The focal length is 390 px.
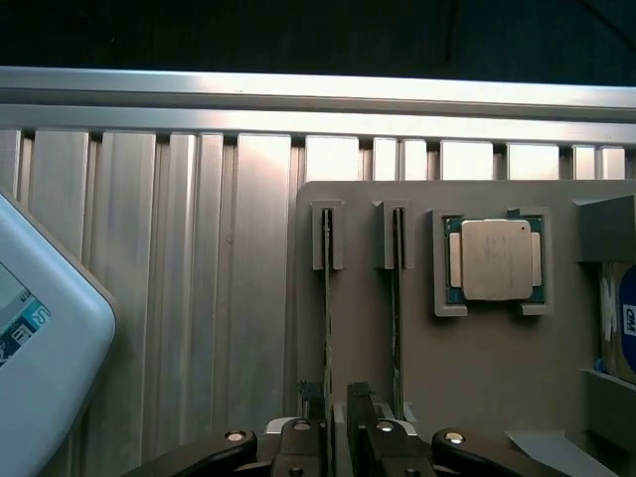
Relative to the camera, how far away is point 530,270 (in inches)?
8.10

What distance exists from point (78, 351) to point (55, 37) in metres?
1.25

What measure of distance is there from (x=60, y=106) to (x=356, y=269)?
19.9 cm

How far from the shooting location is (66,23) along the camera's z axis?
3.525ft

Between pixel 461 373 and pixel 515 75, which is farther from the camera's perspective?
pixel 515 75

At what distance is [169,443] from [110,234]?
0.12 metres

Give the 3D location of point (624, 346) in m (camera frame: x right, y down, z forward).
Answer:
(0.157, 0.053, 0.197)

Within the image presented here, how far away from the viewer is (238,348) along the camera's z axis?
223 millimetres

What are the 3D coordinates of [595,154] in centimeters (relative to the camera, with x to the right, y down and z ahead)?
(16.7, -5.3, 23.3)

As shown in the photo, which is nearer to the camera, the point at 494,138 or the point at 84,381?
the point at 84,381

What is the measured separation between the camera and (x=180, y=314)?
0.23m

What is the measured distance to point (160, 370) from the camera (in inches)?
8.78

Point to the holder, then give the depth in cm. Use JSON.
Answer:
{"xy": [497, 378], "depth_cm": 21.7}

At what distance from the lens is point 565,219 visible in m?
0.22

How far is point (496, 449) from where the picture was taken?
0.282ft

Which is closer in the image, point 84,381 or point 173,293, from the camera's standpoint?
point 84,381

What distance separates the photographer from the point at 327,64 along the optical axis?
1.09m

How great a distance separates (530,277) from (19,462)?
26.8 cm
